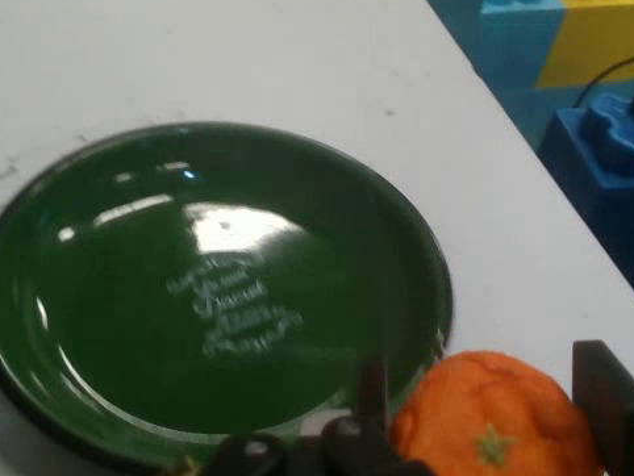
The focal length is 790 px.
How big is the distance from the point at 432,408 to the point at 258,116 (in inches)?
14.84

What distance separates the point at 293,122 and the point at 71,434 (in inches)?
10.68

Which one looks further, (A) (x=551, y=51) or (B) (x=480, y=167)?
(A) (x=551, y=51)

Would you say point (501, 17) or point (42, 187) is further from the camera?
point (501, 17)

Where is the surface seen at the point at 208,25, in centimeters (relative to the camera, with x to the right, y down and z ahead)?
(-7.9, -15.5, 58.7)

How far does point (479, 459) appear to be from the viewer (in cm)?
15.9

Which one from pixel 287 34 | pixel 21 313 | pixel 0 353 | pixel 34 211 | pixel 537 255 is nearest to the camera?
pixel 0 353

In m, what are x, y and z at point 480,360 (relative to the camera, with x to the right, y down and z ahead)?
(0.038, 0.028, 0.182)

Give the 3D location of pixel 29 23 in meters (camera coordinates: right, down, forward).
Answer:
(-0.195, -0.147, 0.555)

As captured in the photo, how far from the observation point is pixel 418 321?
40.6cm

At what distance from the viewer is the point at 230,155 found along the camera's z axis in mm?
464

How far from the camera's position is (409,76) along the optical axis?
0.582 m

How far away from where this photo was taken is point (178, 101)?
1.714 ft

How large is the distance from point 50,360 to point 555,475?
0.270 metres

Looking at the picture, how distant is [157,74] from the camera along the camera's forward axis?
53.9 centimetres

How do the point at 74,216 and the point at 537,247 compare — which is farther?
the point at 537,247

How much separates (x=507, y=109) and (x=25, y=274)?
1.067 meters

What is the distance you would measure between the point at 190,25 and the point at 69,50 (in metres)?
0.089

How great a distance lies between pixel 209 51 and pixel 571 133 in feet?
1.887

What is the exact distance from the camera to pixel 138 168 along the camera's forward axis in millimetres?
449

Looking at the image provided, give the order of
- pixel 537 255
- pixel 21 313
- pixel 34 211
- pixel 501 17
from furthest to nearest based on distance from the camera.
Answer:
pixel 501 17 > pixel 537 255 > pixel 34 211 > pixel 21 313

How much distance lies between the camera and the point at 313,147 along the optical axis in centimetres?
46.5

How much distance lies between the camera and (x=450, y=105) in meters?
0.566
